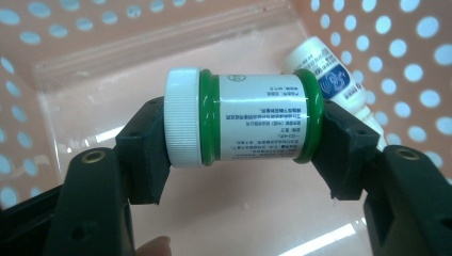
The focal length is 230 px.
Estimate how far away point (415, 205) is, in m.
0.05
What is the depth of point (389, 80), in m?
0.13
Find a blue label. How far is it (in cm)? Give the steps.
Pixel: (333, 82)
Edges: (327, 74), (340, 91)
Size in the image = sqrt((340 - 327)**2 + (91 - 74)**2) = 21 px
True size ~ 1.3 cm
Distance = focal length * true size / size in the image = 230 * 1.3 / 21 = 14.2 cm
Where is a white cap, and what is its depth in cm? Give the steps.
Pixel: (181, 108)
Edges: (164, 117), (198, 117)
Size in the image = 198 - 164 = 34 px
True size ~ 1.3 cm
Distance = focal length * true size / size in the image = 230 * 1.3 / 34 = 8.8 cm
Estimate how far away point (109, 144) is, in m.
0.14
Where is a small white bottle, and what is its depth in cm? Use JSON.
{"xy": [311, 57], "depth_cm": 13.9}
